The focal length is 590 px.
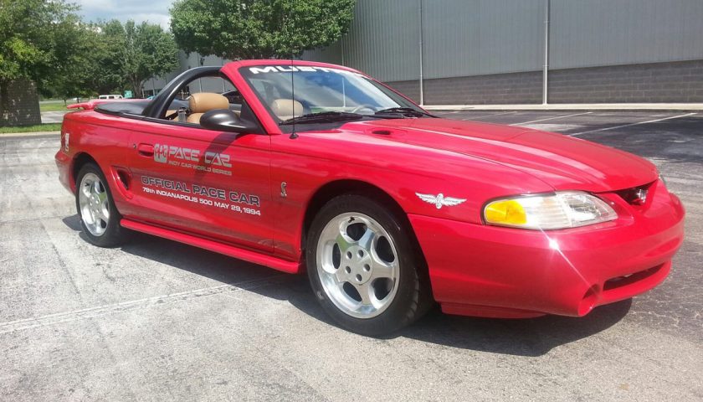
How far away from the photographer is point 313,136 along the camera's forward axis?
11.4 ft

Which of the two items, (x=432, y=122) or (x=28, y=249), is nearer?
(x=432, y=122)

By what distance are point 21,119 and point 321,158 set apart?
31410 millimetres

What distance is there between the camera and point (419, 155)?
297 cm

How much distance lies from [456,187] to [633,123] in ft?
45.0

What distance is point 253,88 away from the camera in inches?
152

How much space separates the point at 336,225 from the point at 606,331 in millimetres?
1526

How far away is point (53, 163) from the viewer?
1197 centimetres

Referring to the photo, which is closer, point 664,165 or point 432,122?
point 432,122

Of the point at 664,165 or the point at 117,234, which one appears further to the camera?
the point at 664,165

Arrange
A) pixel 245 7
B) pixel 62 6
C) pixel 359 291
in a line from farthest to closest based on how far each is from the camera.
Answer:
pixel 245 7 → pixel 62 6 → pixel 359 291

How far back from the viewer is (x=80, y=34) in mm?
27188

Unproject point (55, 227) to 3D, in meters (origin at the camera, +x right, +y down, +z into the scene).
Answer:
(-3.04, 0.27, 6.12)

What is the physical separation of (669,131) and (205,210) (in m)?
11.4

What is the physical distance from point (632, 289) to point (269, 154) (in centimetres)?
207

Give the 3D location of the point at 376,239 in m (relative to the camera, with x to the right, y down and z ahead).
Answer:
(0.13, 0.20, 3.14)

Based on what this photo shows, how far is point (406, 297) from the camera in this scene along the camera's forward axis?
2975 millimetres

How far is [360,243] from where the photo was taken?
125 inches

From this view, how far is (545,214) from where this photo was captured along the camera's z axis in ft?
8.55

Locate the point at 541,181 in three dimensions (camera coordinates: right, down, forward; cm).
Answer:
(86, -9, 270)

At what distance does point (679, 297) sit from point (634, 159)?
882 mm

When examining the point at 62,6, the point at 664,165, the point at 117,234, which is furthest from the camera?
the point at 62,6

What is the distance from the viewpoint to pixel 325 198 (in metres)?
3.38
